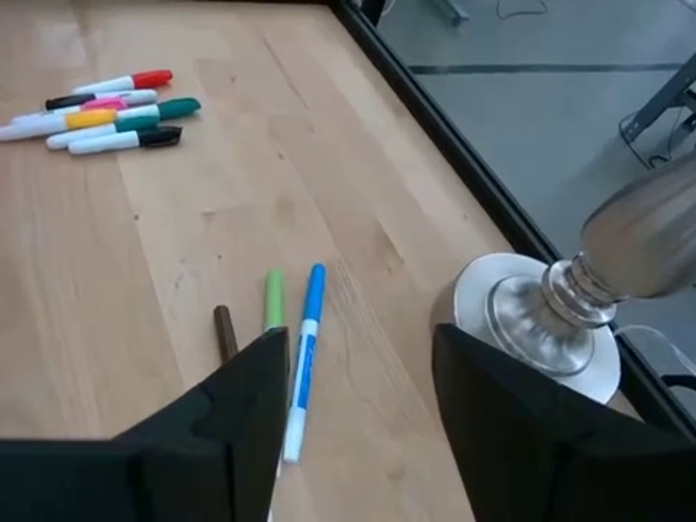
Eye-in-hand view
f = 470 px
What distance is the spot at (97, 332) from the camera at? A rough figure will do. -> approx. 27 centimeters
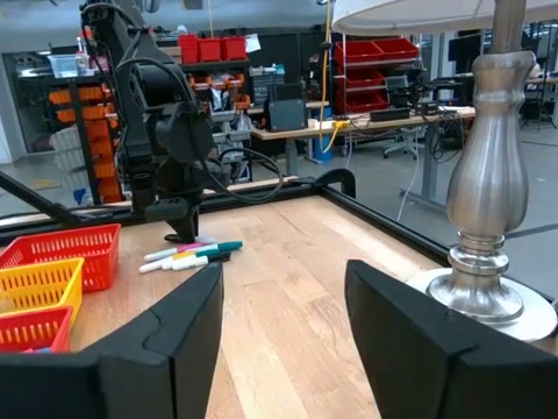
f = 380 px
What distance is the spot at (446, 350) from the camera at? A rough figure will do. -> approx. 6 centimeters
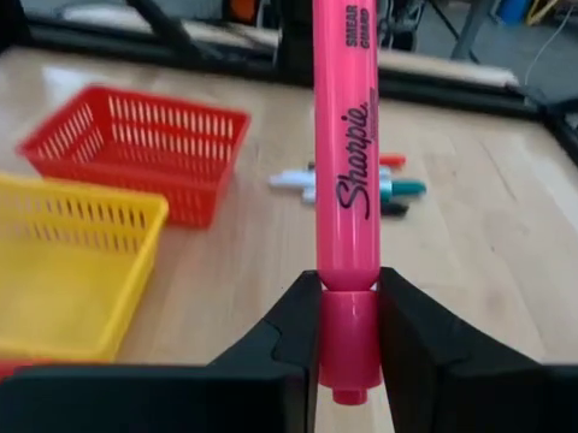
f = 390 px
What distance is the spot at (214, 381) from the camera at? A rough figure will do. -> approx. 4 centimeters
